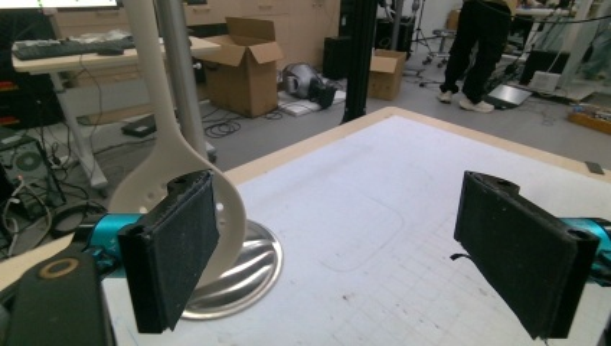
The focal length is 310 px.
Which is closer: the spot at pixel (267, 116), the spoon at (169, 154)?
The spoon at (169, 154)

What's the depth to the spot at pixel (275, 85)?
2.41 m

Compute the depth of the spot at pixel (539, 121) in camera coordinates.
2.46 m

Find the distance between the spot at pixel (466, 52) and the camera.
2.54 m

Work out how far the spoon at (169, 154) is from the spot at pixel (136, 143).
2.03 m

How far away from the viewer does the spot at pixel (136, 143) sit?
1.98 m

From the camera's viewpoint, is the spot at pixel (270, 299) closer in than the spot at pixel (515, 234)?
Nope

